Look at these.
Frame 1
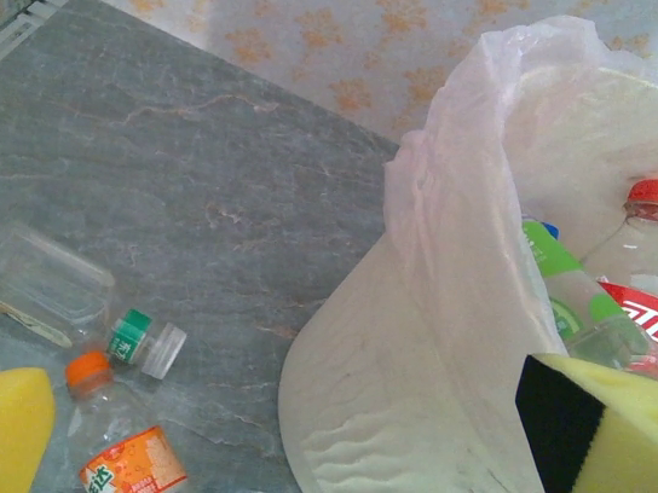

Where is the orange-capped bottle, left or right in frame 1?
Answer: left
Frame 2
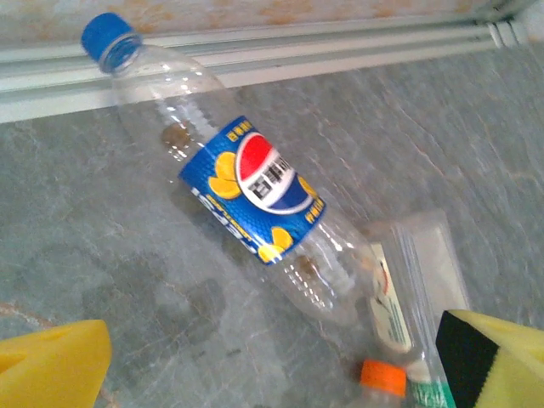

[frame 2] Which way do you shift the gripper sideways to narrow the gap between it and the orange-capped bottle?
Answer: right
